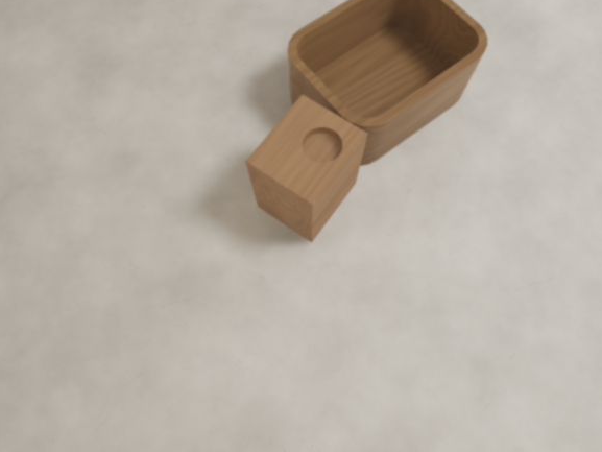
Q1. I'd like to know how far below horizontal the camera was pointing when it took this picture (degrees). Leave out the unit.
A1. 70

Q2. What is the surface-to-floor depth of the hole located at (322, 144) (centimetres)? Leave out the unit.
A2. 0.7

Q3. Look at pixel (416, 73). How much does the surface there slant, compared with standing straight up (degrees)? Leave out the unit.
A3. 90

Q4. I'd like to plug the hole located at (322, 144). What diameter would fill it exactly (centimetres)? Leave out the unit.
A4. 2.6

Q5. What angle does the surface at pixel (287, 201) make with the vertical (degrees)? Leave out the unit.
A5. 0

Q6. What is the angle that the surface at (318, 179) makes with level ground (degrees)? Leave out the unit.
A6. 0

